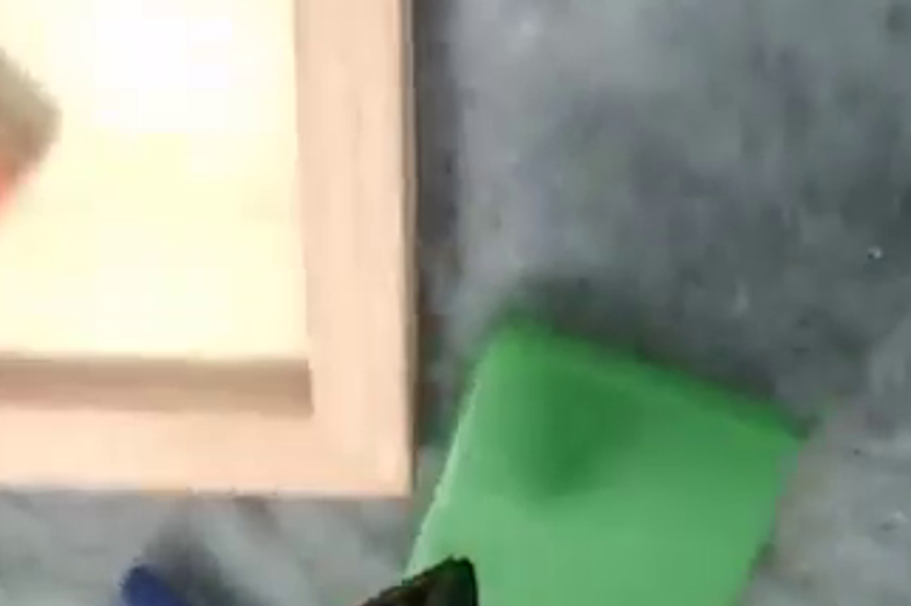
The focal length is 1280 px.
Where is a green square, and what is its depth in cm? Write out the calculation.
Location: (609, 491)
Opposite edges: (448, 460), (752, 568)
Apparent size = √((752 − 448)² + (568 − 460)²) = 323 px
Physical size ≈ 3.6 cm
Distance from the camera = focal length × physical size ÷ apparent size = 1280 × 3.6 ÷ 323 = 14.3 cm
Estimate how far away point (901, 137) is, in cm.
13.1
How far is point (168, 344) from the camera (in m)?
0.142
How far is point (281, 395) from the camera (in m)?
0.138
